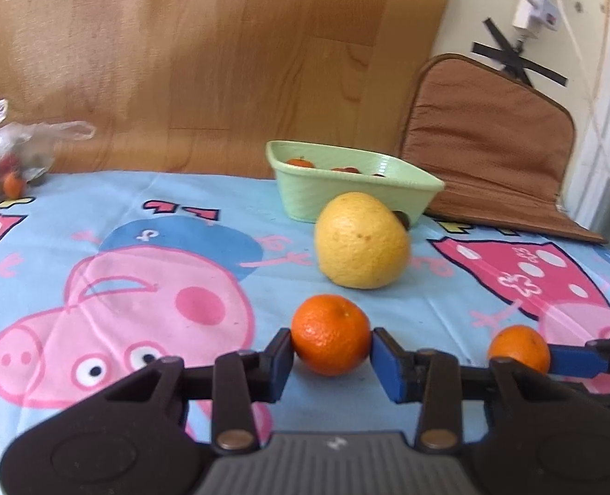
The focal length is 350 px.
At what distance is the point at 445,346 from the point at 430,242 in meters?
0.148

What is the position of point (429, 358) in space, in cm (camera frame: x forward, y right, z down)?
(9.8, 3.8, 3.4)

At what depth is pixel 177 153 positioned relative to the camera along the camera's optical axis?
0.443m

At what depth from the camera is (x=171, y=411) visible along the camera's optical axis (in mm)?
75

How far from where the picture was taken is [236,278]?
22.3 cm

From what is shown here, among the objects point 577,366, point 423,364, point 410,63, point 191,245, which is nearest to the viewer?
point 423,364

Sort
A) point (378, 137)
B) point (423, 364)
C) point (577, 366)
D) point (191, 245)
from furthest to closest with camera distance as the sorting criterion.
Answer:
point (378, 137), point (191, 245), point (577, 366), point (423, 364)

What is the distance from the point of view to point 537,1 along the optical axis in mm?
322

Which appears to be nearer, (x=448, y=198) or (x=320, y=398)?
(x=320, y=398)

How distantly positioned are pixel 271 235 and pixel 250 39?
0.279 m

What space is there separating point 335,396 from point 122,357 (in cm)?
10.6

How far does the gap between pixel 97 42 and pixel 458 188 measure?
57.9 centimetres

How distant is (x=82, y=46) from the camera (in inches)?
13.70

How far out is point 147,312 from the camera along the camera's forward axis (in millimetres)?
180

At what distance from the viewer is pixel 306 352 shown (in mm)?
136

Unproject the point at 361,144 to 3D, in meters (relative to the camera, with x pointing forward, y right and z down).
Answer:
(0.488, 0.081, -0.151)

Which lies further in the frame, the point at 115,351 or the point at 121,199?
the point at 121,199

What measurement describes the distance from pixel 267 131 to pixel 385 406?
405 millimetres

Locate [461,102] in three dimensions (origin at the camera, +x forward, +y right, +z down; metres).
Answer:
(0.448, 0.229, -0.221)

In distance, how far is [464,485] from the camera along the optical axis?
1.67 inches

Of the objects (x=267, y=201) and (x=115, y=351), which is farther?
(x=267, y=201)

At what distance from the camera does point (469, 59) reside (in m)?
0.423

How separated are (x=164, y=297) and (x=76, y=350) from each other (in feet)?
0.212
